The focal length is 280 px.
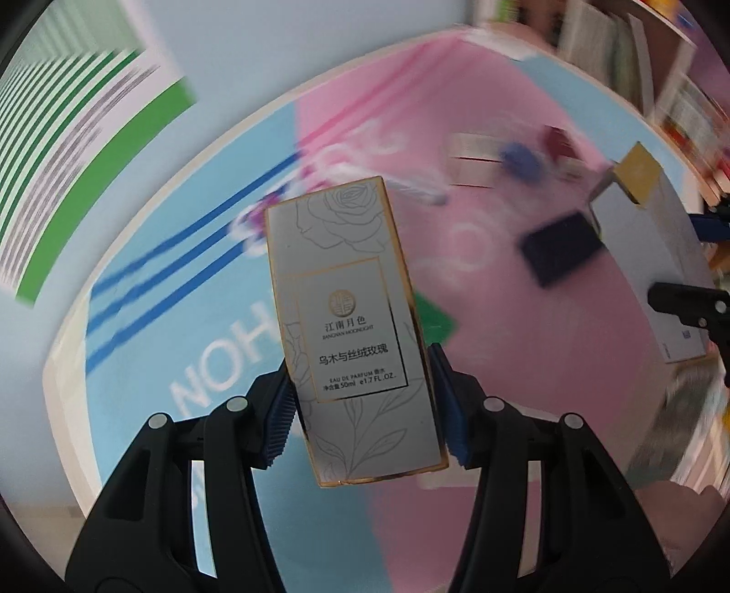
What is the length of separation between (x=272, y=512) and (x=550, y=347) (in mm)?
284

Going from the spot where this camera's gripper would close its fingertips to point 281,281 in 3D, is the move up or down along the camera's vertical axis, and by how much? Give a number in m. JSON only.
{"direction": "up", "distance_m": 0.037}

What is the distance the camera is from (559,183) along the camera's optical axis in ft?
0.830

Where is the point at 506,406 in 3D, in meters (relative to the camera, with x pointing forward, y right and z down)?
(0.070, 0.041, 0.035)

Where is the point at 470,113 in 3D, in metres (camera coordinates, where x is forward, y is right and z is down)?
(0.305, 0.139, -0.230)

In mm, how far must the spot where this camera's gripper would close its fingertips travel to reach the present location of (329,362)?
44

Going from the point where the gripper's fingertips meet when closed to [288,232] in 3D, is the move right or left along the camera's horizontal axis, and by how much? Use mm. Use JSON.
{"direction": "left", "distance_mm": 28}

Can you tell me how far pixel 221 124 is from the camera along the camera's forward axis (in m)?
0.356

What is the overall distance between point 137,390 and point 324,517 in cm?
25.1

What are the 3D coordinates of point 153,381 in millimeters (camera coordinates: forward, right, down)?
(233, -238, 106)

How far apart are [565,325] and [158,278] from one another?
44.3cm

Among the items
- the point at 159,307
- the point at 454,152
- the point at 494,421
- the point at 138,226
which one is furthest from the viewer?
the point at 138,226

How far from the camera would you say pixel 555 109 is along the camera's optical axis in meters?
0.301

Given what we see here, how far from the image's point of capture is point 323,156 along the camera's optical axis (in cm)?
30.3

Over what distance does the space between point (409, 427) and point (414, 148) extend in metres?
0.293

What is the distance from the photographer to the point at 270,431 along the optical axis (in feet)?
0.228

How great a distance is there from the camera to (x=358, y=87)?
35.4 cm

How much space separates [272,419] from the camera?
73 millimetres

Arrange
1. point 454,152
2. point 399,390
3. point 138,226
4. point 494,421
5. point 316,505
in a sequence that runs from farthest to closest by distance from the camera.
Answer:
point 138,226 > point 454,152 > point 316,505 > point 399,390 > point 494,421

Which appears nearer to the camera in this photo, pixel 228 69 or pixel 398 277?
pixel 398 277

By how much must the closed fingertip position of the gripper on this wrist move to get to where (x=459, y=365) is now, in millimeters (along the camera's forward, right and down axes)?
(77, 74, 28)

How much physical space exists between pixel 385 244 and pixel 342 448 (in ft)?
0.236

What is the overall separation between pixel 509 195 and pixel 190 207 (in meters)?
0.388

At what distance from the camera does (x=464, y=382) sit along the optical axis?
0.084m

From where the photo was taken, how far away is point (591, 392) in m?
0.177

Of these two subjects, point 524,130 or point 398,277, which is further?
point 524,130
